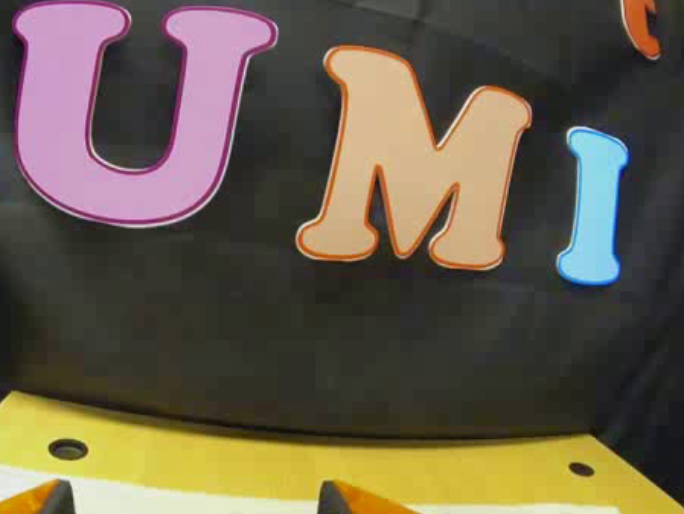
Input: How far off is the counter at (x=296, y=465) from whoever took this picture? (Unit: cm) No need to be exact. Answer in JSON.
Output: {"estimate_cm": 56}
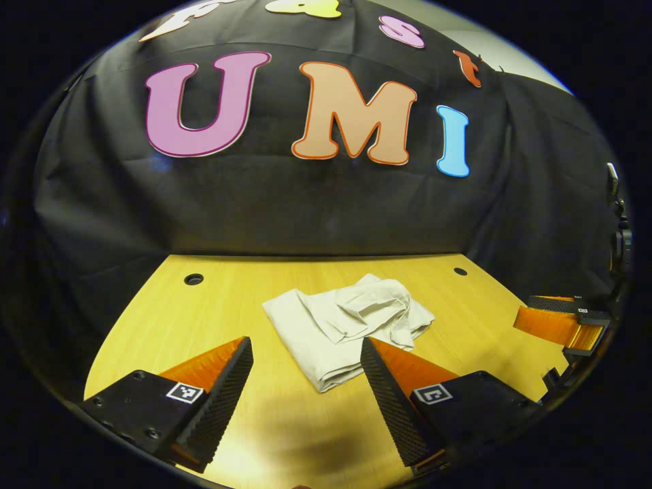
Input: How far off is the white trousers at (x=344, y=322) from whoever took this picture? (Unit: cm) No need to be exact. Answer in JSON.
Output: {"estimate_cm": 35}
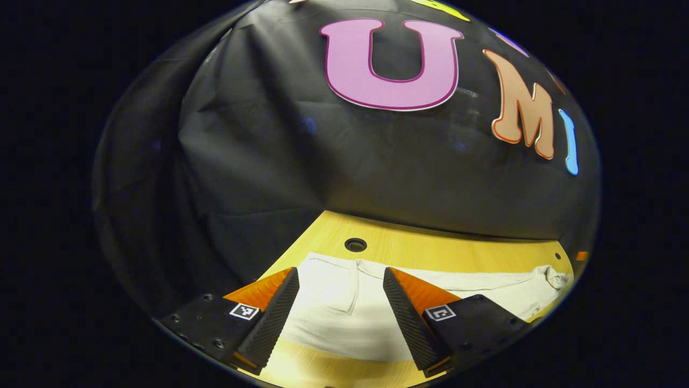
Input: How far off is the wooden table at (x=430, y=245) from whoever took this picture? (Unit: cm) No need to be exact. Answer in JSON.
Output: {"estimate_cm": 38}
